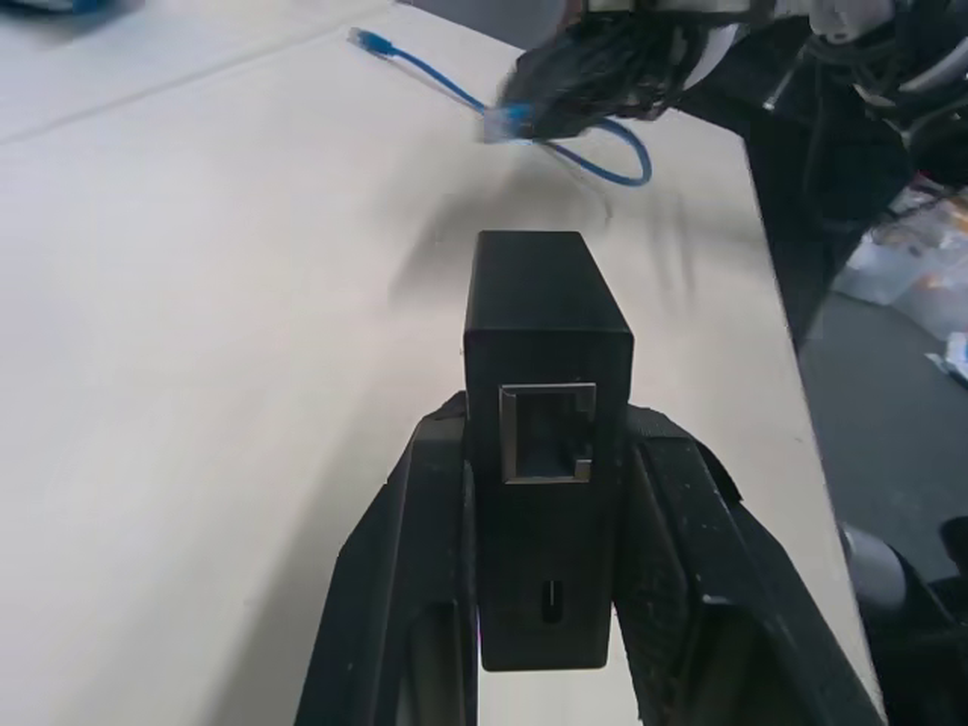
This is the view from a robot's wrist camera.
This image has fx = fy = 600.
Wider than 0.0083 meters? I mean the small black box at (545, 394). True or false?
Answer: true
how long is the small black box at (545, 394) actually, not in the image
Answer: 0.072 meters
